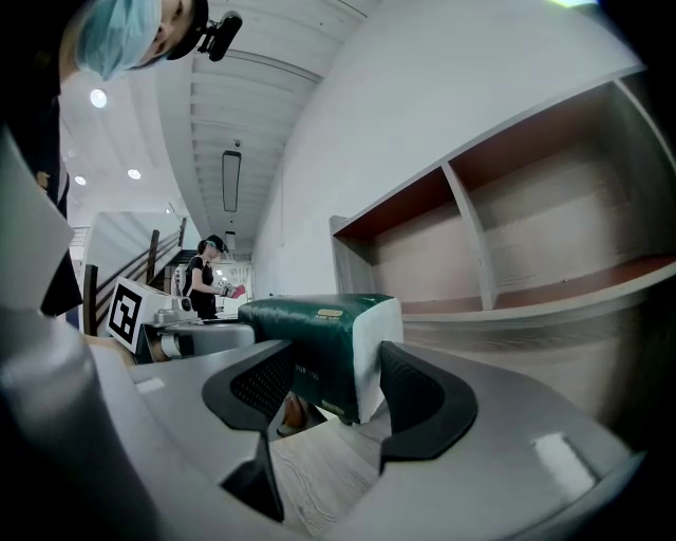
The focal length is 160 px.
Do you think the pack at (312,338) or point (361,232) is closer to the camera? pack at (312,338)
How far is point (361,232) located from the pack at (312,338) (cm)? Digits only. 36.7
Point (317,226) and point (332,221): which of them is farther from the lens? point (317,226)
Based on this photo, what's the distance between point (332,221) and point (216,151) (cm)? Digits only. 209.5
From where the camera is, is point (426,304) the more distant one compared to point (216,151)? no
